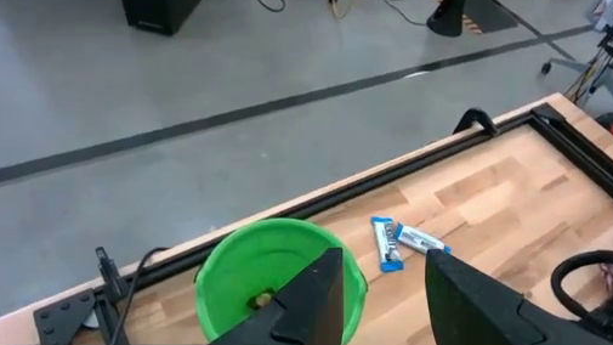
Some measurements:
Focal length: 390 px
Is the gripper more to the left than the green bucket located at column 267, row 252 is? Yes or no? No.
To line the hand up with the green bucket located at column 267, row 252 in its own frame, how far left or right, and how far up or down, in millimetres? 110 millimetres left, then 165 millimetres down.
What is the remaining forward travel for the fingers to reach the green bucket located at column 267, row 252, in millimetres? 320 millimetres.
